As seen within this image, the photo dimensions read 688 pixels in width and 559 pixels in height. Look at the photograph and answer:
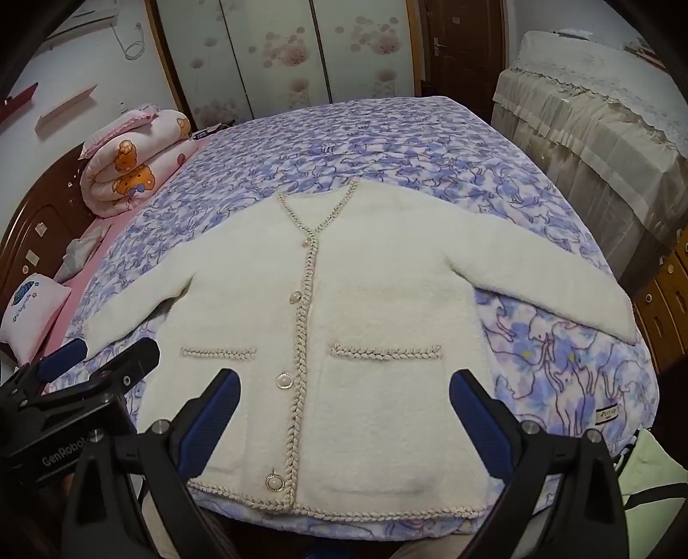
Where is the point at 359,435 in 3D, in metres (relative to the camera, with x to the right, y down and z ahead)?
(0.017, 0.163, 0.276)

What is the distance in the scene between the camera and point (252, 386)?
32.8 centimetres

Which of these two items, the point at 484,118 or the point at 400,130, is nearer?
the point at 400,130

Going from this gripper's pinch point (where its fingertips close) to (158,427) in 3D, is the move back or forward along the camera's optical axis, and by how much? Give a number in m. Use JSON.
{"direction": "back", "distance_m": 0.061}

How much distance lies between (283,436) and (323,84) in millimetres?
2334

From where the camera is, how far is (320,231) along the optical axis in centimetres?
50.6

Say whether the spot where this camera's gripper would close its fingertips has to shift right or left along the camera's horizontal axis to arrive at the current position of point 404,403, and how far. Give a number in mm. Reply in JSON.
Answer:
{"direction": "right", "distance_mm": 70}

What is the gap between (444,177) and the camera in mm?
554

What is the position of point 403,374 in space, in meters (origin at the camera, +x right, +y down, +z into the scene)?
(0.073, 0.096, 0.308)

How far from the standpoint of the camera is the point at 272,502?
0.745 ft

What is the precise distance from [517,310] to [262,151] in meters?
1.03

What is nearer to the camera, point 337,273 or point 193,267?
point 337,273

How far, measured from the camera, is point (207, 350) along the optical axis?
0.37m

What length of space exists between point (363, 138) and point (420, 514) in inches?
39.38

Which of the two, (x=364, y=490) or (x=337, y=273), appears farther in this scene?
(x=337, y=273)

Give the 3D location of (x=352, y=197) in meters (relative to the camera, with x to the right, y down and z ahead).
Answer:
(0.017, -0.217, 0.552)

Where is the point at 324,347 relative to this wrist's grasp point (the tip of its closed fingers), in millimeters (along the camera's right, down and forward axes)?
(-27, 32, 217)

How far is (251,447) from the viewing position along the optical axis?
0.27 m

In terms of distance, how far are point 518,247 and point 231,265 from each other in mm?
546

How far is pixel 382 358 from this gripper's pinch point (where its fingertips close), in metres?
0.20

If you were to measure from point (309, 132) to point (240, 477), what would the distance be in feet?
3.87

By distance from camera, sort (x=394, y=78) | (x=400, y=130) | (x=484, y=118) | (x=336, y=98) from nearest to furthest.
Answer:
(x=400, y=130), (x=394, y=78), (x=336, y=98), (x=484, y=118)

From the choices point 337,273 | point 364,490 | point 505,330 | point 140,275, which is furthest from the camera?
point 140,275

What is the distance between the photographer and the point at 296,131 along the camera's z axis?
101.9 cm

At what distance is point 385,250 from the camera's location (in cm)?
44.3

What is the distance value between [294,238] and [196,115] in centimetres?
246.6

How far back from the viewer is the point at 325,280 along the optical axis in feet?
1.39
